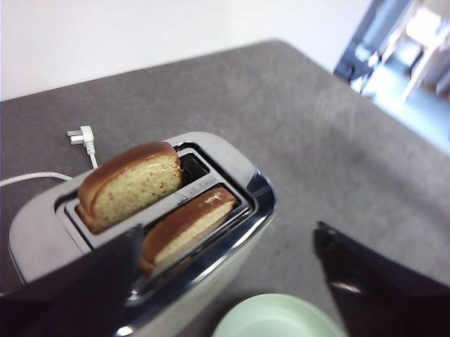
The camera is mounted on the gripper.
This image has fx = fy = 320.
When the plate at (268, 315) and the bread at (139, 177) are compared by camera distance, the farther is the plate.
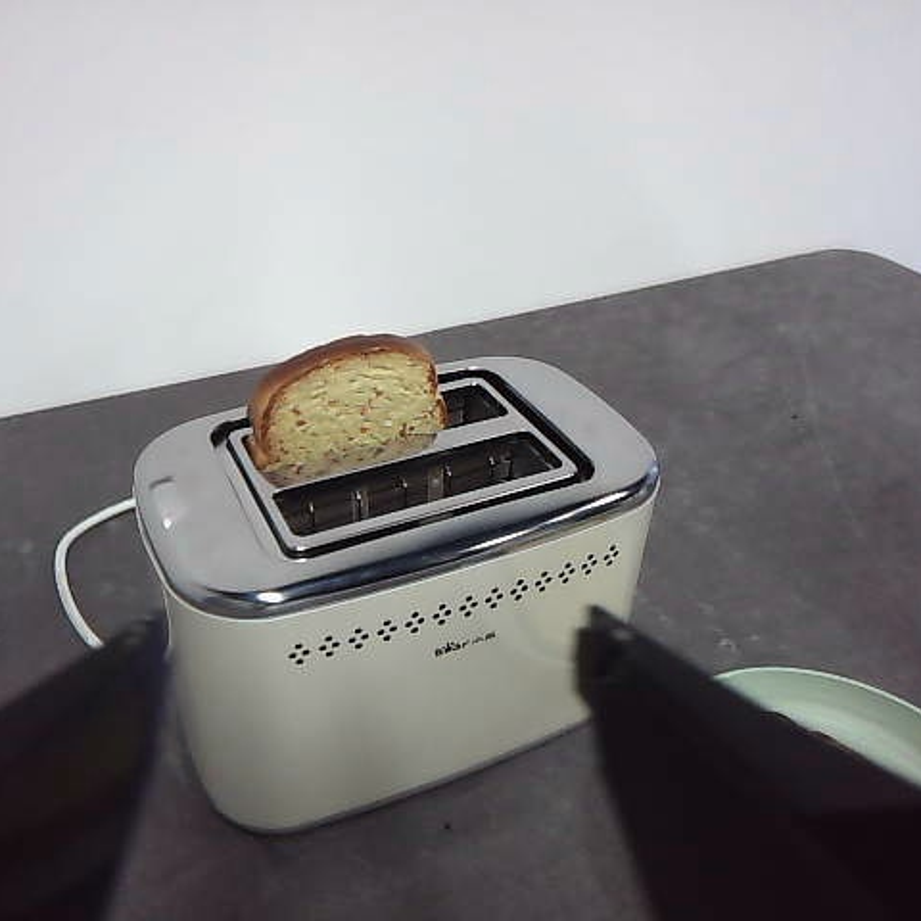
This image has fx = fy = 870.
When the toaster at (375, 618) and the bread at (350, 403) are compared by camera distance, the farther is the bread.
